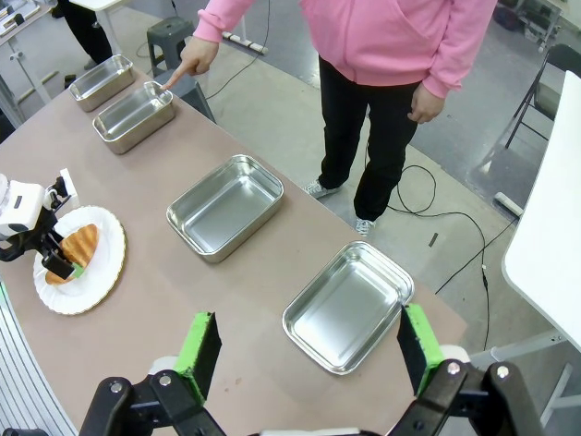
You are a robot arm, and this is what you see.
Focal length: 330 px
The surface at x=294, y=58 lies at a distance from the surface at x=17, y=148 of about 1.986 metres.
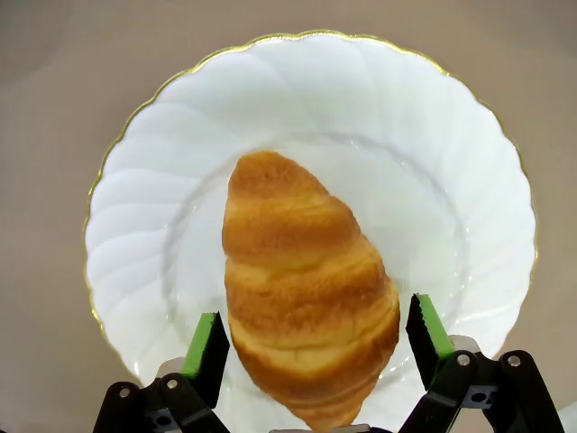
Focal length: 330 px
The surface at x=298, y=175 lies at a distance from the plate at x=270, y=91 of about 0.034 metres.
